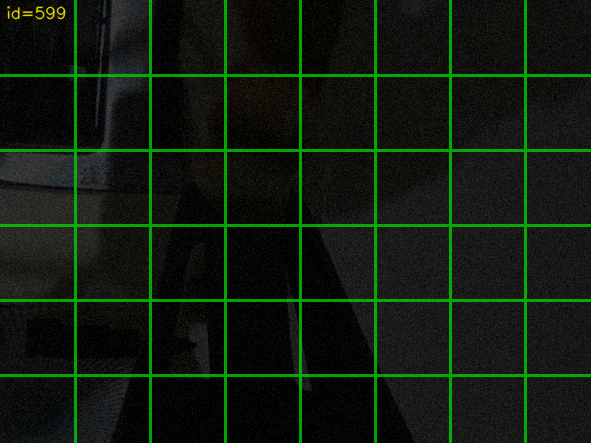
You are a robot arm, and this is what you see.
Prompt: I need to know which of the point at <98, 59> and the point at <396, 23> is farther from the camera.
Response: point at <396, 23>

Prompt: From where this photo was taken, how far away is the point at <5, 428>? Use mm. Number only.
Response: 338

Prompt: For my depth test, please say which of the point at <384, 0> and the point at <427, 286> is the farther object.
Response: point at <427, 286>

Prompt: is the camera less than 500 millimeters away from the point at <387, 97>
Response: Yes

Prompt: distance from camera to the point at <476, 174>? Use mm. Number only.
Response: 406

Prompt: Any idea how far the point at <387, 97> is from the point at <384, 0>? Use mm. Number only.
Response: 52

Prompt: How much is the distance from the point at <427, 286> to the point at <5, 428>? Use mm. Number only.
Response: 273

